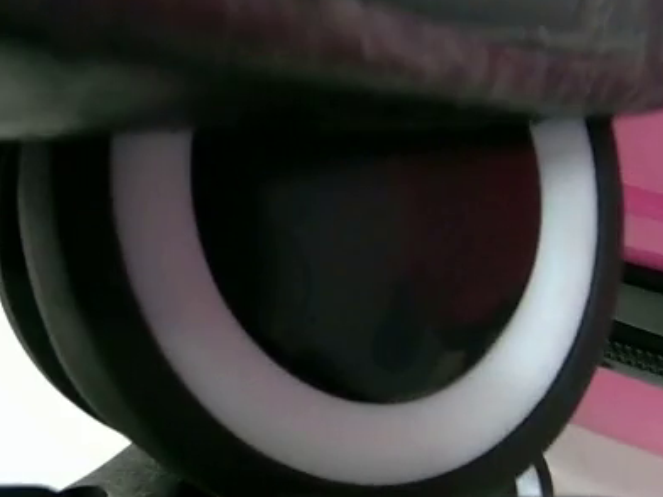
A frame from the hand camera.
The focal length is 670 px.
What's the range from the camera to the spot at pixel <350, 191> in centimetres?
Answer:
7.7 centimetres
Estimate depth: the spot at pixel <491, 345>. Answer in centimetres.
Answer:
8.4 centimetres
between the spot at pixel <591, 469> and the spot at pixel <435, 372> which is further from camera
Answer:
The spot at pixel <591, 469>
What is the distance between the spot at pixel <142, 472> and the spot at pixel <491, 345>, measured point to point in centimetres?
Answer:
4.6 centimetres
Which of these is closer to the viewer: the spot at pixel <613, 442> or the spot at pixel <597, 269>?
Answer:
The spot at pixel <597, 269>
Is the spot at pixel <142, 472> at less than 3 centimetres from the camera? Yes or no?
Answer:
No
